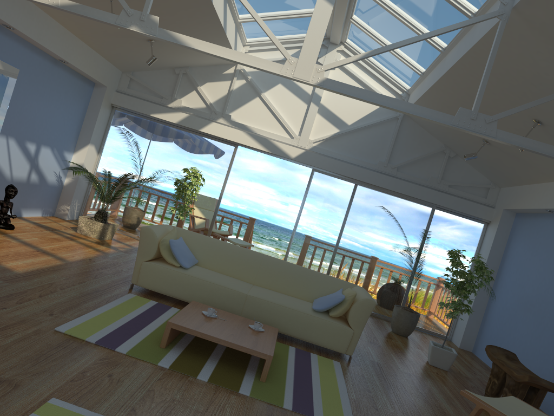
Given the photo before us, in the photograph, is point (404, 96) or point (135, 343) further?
point (404, 96)

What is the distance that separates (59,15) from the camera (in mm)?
5646

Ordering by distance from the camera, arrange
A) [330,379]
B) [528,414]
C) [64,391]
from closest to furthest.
[64,391]
[528,414]
[330,379]

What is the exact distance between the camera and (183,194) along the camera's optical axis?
7.16 m

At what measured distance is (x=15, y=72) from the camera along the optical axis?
5661 mm

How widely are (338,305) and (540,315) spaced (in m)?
2.73

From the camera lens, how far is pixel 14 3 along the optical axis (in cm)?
503

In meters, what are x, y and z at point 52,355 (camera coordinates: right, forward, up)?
(-1.33, 2.84, -0.87)

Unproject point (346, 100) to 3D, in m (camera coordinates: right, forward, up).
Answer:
(1.13, 7.77, 1.74)

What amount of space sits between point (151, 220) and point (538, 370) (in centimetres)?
586

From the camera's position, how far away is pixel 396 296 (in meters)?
7.68

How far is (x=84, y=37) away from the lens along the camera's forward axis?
6.35 metres

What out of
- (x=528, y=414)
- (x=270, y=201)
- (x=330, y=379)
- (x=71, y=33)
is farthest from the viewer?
(x=270, y=201)

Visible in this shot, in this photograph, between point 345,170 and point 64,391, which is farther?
point 345,170

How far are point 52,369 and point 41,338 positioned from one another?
427 mm

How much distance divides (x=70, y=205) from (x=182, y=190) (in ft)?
6.24

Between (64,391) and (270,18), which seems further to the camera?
(270,18)

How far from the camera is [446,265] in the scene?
303 inches

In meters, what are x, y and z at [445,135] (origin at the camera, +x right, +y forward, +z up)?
(2.55, 7.25, 1.10)

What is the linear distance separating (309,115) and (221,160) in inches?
63.3

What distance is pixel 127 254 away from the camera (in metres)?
6.44

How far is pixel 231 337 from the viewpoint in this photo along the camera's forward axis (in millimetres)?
3536

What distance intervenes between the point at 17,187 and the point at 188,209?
7.57ft
